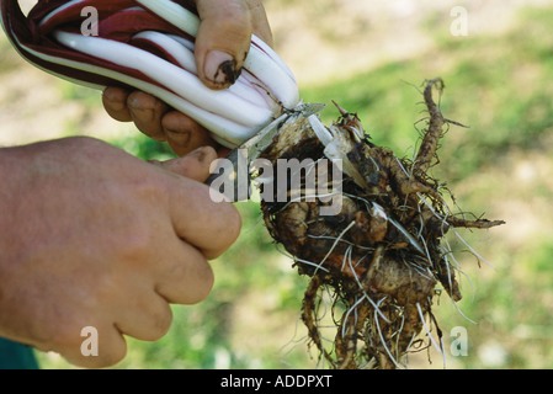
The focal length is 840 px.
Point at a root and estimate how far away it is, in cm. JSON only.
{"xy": [372, 241], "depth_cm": 40.9}
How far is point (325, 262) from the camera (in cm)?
41.4
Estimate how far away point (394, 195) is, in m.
0.419
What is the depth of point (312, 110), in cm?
42.0
